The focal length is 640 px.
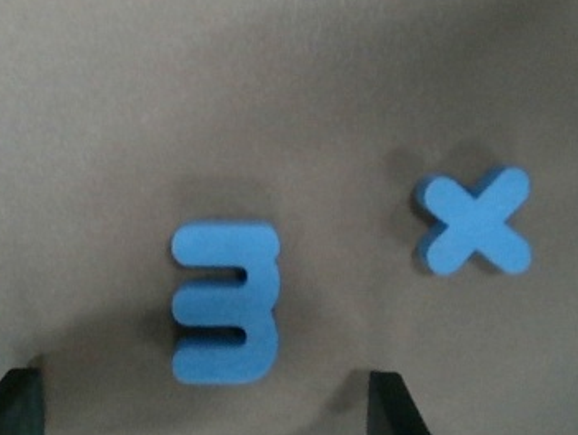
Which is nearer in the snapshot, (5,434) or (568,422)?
(5,434)

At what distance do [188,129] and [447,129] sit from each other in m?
0.060

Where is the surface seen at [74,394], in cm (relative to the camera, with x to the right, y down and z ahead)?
(-5.1, 4.2, 15.1)

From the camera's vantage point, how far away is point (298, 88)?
14.6 centimetres

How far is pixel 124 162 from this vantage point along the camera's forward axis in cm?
14.4

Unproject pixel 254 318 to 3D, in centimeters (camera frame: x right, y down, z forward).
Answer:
(-0.8, 2.3, 14.6)

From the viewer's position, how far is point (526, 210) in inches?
6.16

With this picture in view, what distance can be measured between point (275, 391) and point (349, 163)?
2.25 inches

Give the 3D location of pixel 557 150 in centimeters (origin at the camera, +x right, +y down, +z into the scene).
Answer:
(6.3, -1.6, 15.5)

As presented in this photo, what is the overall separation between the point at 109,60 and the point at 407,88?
69 millimetres

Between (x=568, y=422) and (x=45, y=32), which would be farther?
(x=568, y=422)

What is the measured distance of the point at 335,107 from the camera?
148 mm

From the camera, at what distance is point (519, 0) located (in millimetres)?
148

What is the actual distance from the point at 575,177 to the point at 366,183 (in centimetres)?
5.1

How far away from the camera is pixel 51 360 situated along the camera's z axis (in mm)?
149

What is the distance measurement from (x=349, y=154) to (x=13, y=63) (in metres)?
0.079

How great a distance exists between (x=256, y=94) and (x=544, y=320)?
0.089m

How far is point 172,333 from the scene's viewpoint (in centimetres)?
15.1

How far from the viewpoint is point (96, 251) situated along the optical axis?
0.480 ft

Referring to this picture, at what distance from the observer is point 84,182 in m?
0.144
